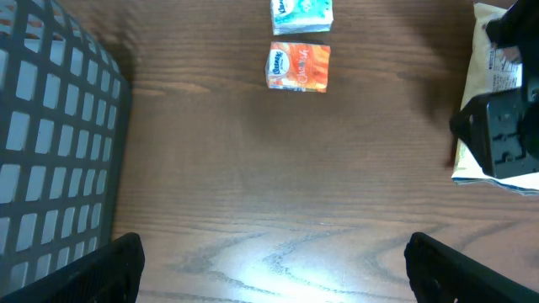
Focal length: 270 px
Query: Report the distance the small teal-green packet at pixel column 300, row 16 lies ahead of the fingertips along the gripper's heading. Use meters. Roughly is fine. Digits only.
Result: 0.30
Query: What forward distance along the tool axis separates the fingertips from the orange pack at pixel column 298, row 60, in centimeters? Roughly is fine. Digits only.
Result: 27
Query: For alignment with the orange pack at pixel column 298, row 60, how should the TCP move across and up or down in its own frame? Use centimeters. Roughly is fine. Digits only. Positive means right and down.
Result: 3, -3
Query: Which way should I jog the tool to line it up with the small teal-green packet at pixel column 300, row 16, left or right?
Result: right
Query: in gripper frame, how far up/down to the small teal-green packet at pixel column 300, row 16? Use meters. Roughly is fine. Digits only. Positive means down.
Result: -0.07
